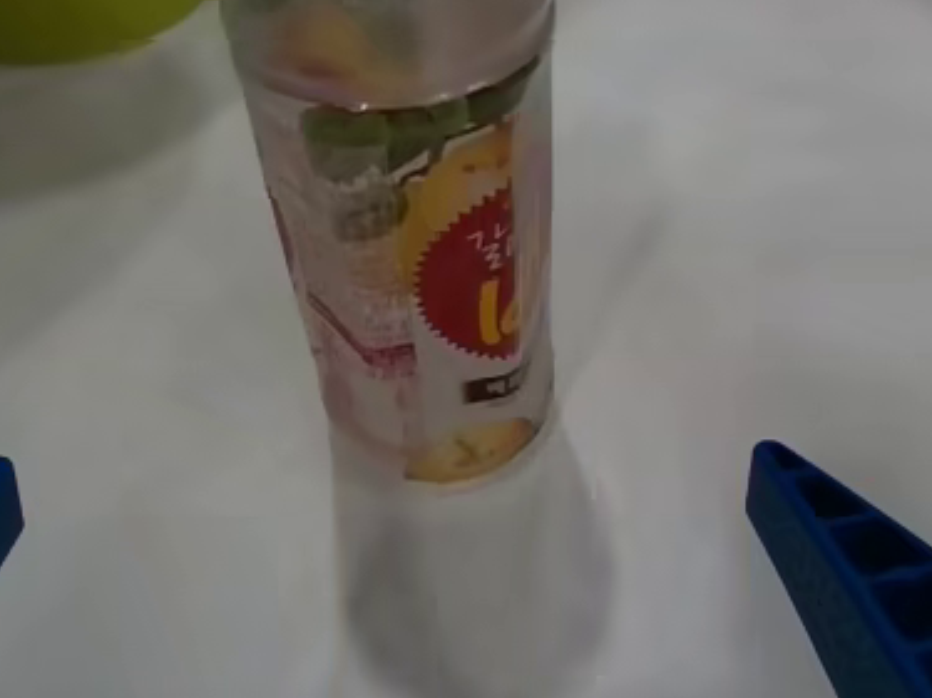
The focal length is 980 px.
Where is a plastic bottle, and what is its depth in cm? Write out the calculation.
Location: (386, 26)
Edge pixels: (234, 55), (548, 55)
Span in the image = 548 − 234 = 314 px
True span ≈ 6.1 cm
Depth = focal length × true span ÷ span in the image = 980 × 6.1 ÷ 314 = 19.0 cm
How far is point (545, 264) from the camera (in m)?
0.242
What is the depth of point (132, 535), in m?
0.280
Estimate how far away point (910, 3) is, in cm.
41.6
